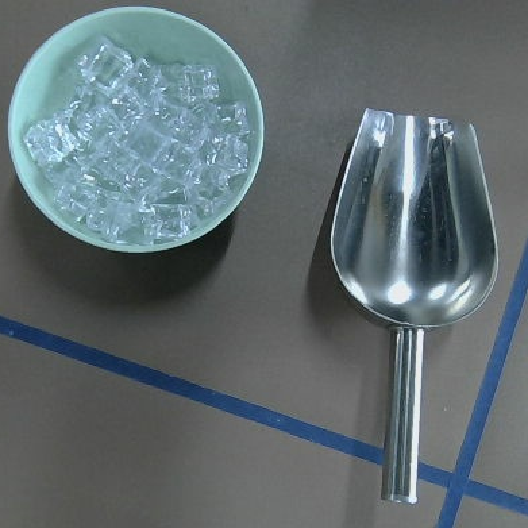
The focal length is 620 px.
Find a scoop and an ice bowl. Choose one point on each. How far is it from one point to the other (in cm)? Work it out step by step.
Scoop: pixel (413, 239), depth: about 37.0 cm
Ice bowl: pixel (162, 37), depth: about 35.4 cm
Difference across the image: about 18.5 cm
Depth difference = 37.0 - 35.4 = 1.6 cm
Straight-line distance = sqrt(difference across the image^2 + depth difference^2) = sqrt(18.5^2 + 1.6^2) = 18.6 cm
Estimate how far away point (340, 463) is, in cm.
38.4
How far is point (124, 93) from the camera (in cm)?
35.9
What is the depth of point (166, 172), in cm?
35.2
